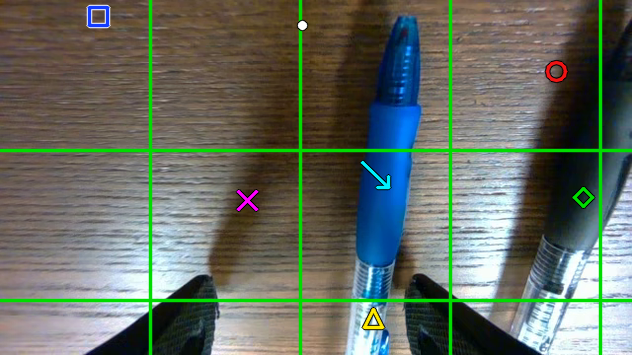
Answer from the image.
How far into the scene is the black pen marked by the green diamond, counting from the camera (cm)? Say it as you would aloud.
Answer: Seven centimetres.
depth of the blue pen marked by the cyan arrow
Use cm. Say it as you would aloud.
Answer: Seven centimetres.
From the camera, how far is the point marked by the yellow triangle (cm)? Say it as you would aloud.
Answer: Nine centimetres.
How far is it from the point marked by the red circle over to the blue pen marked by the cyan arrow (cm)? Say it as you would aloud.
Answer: Five centimetres.
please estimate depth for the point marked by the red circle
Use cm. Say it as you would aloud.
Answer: Seven centimetres.
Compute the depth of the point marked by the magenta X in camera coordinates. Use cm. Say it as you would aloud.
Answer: Nine centimetres.
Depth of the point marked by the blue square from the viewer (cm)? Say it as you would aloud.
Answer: Seven centimetres.
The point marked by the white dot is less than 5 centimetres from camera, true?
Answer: No.
